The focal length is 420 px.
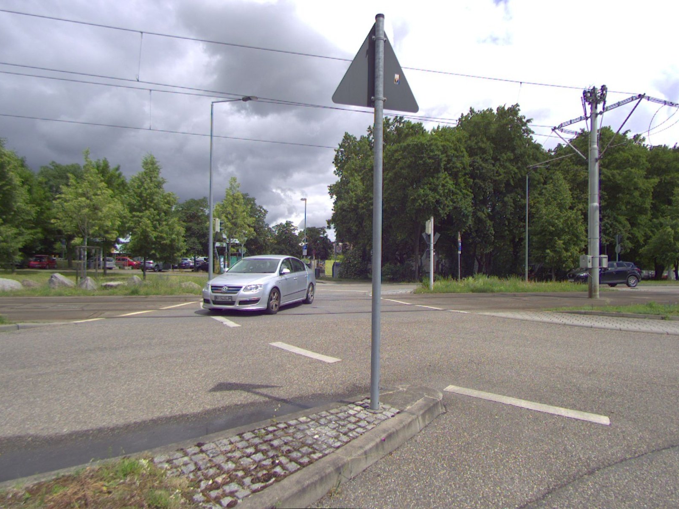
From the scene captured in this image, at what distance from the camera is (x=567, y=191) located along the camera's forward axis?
37.1 metres

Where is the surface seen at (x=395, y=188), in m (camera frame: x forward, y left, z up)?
(38.88, -5.10, 5.85)

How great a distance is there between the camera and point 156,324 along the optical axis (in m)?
7.85

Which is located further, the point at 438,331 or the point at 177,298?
the point at 177,298

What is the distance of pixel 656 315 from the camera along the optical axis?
1049cm

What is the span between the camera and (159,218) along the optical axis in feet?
91.1

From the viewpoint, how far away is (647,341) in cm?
763

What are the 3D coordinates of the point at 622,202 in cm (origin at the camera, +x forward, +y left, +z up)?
(4237, -2772, 485)

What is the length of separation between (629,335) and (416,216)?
28.0m

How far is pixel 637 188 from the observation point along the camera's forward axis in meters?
40.6

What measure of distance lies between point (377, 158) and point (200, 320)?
20.4 feet

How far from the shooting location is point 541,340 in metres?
7.55

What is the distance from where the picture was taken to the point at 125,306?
34.9 ft

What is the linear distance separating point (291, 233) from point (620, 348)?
7066 cm

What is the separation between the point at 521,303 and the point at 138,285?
13.0m

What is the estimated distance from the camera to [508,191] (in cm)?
3924

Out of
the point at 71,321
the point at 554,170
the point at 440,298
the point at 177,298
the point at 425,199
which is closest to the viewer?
the point at 71,321

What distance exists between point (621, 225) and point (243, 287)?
1622 inches

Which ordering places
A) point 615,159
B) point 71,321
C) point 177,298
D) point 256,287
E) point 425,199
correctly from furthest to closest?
point 615,159, point 425,199, point 177,298, point 256,287, point 71,321

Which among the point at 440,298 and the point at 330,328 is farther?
the point at 440,298

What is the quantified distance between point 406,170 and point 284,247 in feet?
147

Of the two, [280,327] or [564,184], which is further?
[564,184]

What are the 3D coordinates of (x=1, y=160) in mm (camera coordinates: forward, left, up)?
(21262, 17809, 4793)
